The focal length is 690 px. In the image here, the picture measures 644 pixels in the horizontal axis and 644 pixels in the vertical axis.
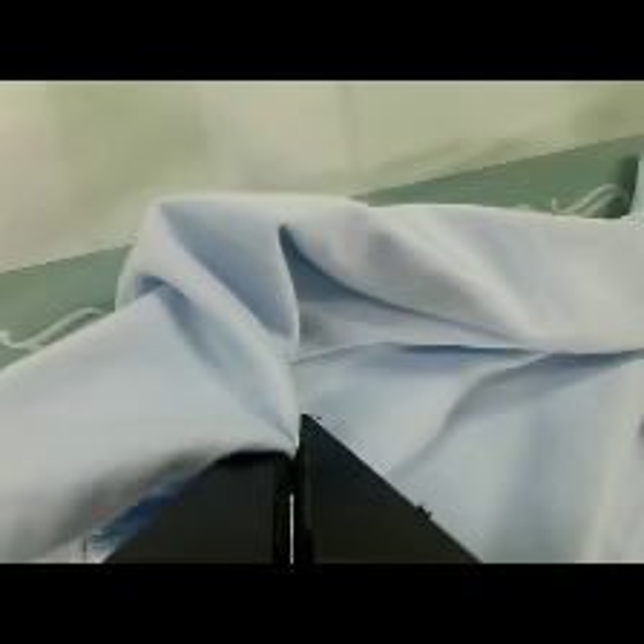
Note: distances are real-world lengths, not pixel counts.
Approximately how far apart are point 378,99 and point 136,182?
0.08 metres

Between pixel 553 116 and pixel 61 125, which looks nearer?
pixel 61 125

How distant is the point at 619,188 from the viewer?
0.24 metres

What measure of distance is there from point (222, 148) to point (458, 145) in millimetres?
76

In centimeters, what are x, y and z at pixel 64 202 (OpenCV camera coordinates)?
(-6.3, -3.5, 18.5)

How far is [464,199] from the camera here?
222 millimetres

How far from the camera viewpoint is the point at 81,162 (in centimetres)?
18.4

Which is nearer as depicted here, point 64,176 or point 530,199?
point 64,176

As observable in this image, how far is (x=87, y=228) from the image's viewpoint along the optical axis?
0.618 feet

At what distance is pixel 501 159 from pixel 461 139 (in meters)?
0.02

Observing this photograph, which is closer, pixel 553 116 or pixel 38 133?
pixel 38 133

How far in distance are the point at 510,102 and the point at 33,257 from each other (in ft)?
0.50

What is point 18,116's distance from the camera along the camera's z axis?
177 mm

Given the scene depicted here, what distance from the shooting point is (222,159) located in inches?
7.71

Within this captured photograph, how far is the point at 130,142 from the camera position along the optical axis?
187 mm

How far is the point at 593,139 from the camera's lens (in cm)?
23.3

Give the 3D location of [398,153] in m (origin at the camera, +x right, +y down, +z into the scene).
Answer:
(0.030, -0.055, 0.212)

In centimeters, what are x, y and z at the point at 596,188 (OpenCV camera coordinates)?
(10.2, -5.0, 23.7)

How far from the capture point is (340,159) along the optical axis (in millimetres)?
207

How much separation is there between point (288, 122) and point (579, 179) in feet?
0.34

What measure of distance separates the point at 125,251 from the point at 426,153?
3.81 inches
